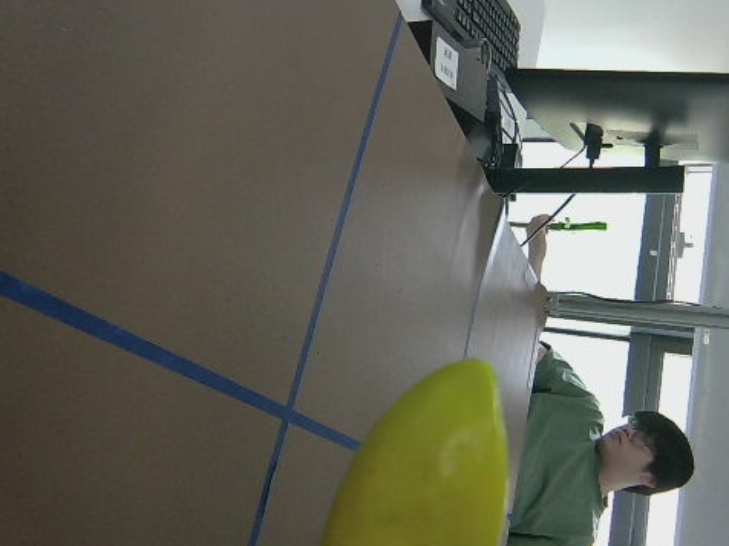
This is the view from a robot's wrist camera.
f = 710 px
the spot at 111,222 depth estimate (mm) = 380
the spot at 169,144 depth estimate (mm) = 414
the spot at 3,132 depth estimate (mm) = 317
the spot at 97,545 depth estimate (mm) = 393
